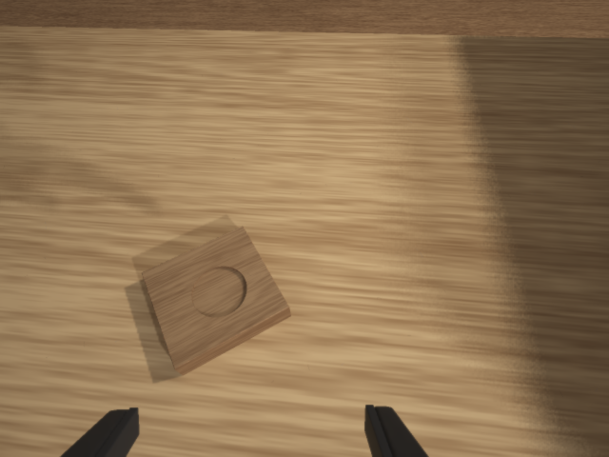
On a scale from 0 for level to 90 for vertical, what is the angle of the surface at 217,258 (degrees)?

0°

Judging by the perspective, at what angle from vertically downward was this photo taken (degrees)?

34°

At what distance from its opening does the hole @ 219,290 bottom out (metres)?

0.003 meters

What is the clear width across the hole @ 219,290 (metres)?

0.038 meters

